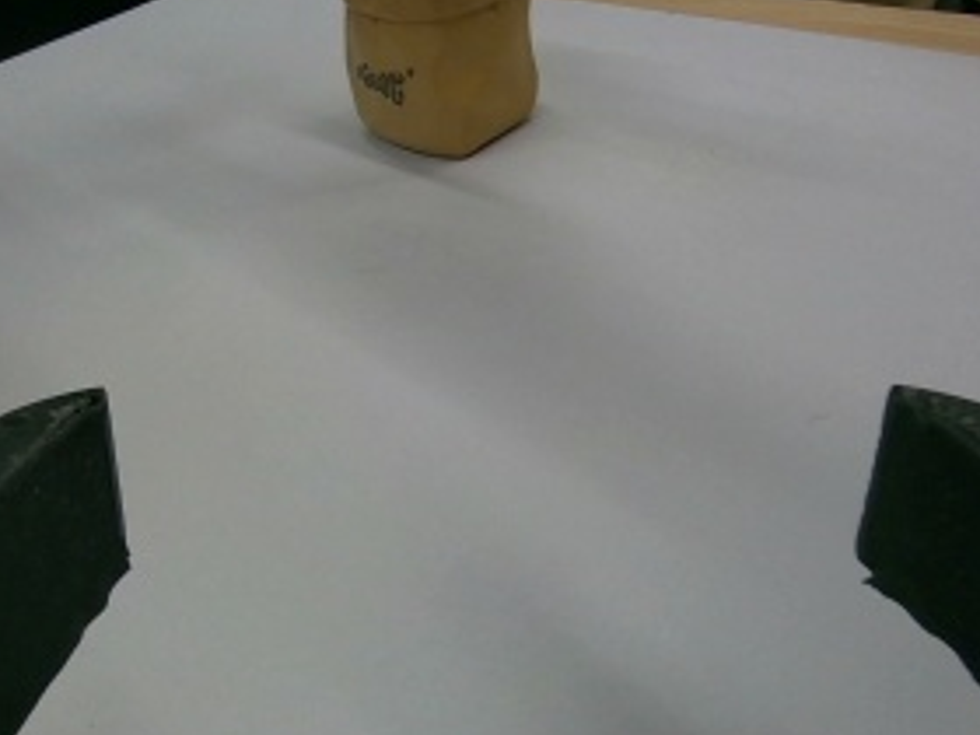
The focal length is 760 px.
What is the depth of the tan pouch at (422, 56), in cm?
31.7
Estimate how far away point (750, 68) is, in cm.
34.0
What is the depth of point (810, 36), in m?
0.353
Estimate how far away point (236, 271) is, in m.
0.288
